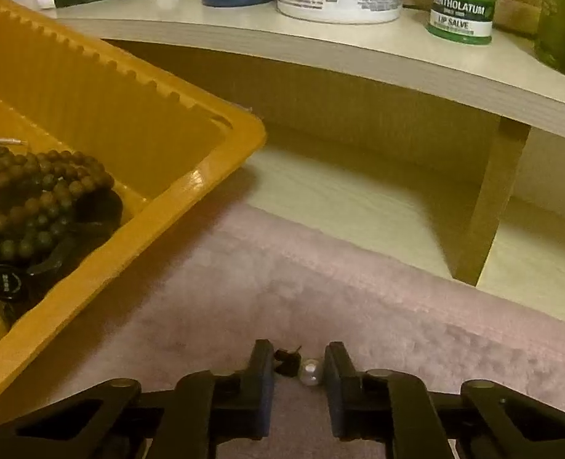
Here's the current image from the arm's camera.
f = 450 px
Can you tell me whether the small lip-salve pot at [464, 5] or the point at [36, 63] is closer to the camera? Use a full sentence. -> Measured from the camera, the closer of the small lip-salve pot at [464, 5] and the point at [36, 63] is the small lip-salve pot at [464, 5].
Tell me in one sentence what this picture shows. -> A gripper's dark fingers are over a pinkish surface with a small dark and pale object between them, next to a yellow bin containing dark beads and in front of a pale shelf with several containers on top.
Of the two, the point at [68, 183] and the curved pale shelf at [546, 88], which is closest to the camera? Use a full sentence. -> Looking at the point at [68, 183] and the curved pale shelf at [546, 88], the camera sits closer to the curved pale shelf at [546, 88].
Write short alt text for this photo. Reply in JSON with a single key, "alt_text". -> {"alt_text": "Black gripper fingers above a pinkish cloth, with a yellow plastic bin on the left and a pale shelf holding containers behind"}
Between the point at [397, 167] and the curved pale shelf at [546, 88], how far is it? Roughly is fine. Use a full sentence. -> The actual distance between the curved pale shelf at [546, 88] and the point at [397, 167] is close to 0.14 meters.
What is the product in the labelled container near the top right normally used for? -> It is normally put on the lips to soothe or moisturise them.
